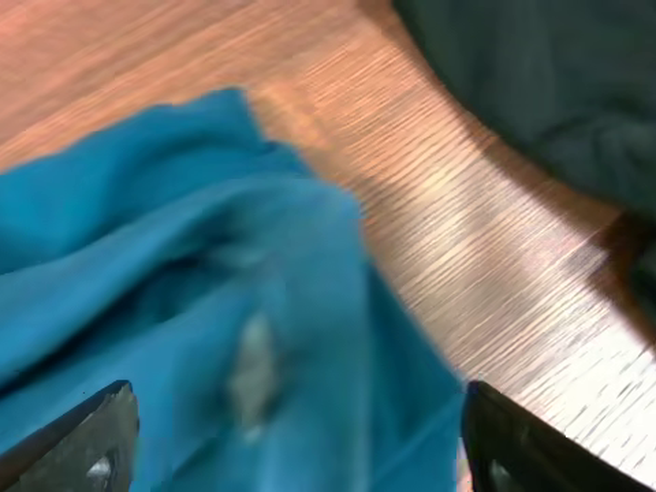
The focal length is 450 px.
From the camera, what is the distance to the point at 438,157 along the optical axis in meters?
0.23

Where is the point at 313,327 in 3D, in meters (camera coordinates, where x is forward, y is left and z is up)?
(0.186, 0.006, -0.034)

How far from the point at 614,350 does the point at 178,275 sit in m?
0.20

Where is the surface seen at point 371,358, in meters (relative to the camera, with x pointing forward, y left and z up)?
(0.191, -0.018, -0.048)

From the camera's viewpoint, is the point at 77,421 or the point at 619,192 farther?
the point at 619,192

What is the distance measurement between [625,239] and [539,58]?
0.10 meters

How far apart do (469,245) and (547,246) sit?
3.9 centimetres

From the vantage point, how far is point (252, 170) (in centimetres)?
21.0

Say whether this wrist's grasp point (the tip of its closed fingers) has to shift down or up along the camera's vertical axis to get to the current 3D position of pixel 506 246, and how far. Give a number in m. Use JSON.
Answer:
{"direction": "up", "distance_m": 0.034}

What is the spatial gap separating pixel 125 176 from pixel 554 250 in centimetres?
20.8

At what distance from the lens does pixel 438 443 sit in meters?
0.18

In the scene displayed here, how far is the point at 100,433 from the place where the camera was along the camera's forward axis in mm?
76

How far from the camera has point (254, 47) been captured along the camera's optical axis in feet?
0.78

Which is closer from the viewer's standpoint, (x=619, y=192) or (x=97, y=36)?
(x=619, y=192)

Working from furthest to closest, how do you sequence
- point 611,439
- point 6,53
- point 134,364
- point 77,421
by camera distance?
point 6,53 → point 611,439 → point 134,364 → point 77,421

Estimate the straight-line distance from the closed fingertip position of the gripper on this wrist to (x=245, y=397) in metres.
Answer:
0.10

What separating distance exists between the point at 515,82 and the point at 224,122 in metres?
0.14

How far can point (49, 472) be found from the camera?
0.06 meters

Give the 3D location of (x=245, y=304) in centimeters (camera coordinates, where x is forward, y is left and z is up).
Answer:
(18.4, 3.5, -2.4)

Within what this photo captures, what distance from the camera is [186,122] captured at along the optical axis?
0.21 meters

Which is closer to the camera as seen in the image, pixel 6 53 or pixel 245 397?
pixel 245 397

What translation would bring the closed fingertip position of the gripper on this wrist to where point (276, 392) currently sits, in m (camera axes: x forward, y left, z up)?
(0.090, 0.016, -0.028)

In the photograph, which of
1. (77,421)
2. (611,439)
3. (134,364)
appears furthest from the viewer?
(611,439)

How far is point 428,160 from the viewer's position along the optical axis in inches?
8.98

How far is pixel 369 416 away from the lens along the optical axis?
185 millimetres

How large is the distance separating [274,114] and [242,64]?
0.111ft

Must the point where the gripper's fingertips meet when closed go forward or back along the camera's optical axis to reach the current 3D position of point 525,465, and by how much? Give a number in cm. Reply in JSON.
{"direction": "back", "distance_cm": 2.3}
